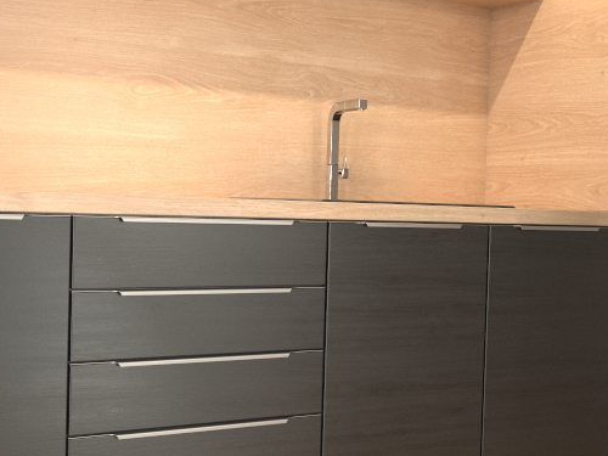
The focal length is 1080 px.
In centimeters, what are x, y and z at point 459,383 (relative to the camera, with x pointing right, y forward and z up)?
(41, 280, -41)

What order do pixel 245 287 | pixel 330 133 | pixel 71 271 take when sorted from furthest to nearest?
1. pixel 330 133
2. pixel 245 287
3. pixel 71 271

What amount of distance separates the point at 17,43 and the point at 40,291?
837 millimetres

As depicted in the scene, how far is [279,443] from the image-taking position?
99.7 inches

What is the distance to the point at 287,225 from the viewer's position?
2.52 m

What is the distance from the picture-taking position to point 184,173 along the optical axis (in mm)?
3033

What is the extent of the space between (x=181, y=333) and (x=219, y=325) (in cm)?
9

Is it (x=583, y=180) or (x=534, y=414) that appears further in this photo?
(x=583, y=180)

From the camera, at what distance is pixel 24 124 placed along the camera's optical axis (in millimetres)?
2808

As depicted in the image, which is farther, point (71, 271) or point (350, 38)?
point (350, 38)

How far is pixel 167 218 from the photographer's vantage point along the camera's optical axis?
2.36 metres

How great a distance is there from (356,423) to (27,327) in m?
0.85

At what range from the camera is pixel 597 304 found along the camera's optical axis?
3.05 metres

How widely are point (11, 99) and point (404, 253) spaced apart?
107 centimetres

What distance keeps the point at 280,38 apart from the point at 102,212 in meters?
1.07

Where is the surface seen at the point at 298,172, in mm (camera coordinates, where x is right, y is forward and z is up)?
(-15, 3219, 166)

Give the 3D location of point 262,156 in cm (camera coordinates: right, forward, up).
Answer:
(-12, 315, 21)

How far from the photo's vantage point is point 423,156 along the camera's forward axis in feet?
11.3

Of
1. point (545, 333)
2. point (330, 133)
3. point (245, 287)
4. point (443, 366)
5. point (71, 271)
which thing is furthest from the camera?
point (330, 133)

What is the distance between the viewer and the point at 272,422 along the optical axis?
2508 mm

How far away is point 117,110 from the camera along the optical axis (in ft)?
9.61

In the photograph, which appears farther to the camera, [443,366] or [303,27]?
[303,27]

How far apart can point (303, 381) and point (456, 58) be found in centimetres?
141
